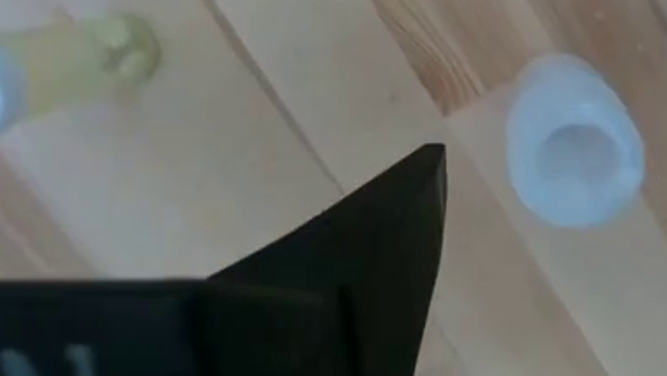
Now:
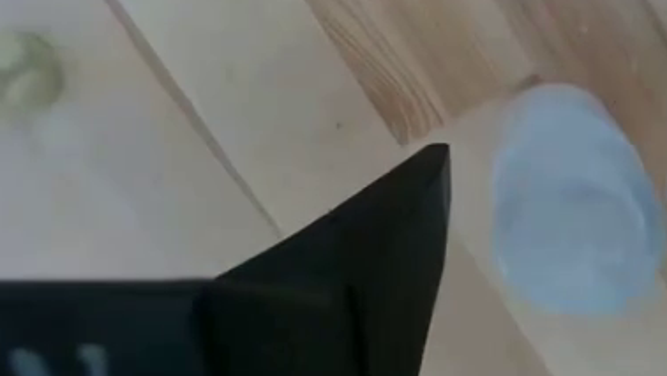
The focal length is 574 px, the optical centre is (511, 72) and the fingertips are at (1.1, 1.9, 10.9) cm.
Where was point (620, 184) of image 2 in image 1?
[608, 123]
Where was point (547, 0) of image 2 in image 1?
out of view
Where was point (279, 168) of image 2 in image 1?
[342, 134]
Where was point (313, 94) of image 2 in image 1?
[370, 70]
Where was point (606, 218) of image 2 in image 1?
[599, 151]
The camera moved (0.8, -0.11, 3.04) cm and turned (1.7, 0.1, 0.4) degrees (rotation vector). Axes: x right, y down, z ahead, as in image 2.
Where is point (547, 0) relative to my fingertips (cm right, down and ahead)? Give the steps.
Match in image 1: out of view, so can't triangulate
Estimated depth ≈ 15.4 cm
Right of the camera = (x - centre x) · depth / focal length = (547 - 511) · 15.4 / 574 = 1.0 cm
Down from the camera = (y - centre y) · depth / focal length = (0 - 72) · 15.4 / 574 = -1.9 cm
Offset = (right, down, depth) - fingertips = (1.0, -1.9, 15.4) - (1.1, 1.9, 10.9) = (-0.1, -3.8, 4.5) cm
Would closing now pinch that exact spot? no
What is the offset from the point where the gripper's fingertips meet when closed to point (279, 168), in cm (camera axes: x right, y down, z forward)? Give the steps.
Match in image 1: (342, 134)
Lens distortion: small
With the camera's turn undone = (342, 134) rotated by (-1.7, -0.1, -0.4) degrees = (341, 153)
Parallax in x = 341 - 279 = 62 px
Pixels from centre = 341 - 511 = -170 px
Depth = (focal length · move right - pixels from centre · move ahead) / parallax = (574 · 0.8 - (-170) · 3.04) / 62 = (459.2 - (-516.8)) / 62 = 976 / 62 = 15.7 cm
Right of the camera = (x - centre x) · depth / focal length = (279 - 511) · 15.7 / 574 = -6.3 cm
Down from the camera = (y - centre y) · depth / focal length = (168 - 72) · 15.7 / 574 = 2.6 cm
Offset = (right, down, depth) - fingertips = (-6.3, 2.6, 15.7) - (1.1, 1.9, 10.9) = (-7.4, 0.7, 4.8) cm
Would closing now pinch that exact spot? no
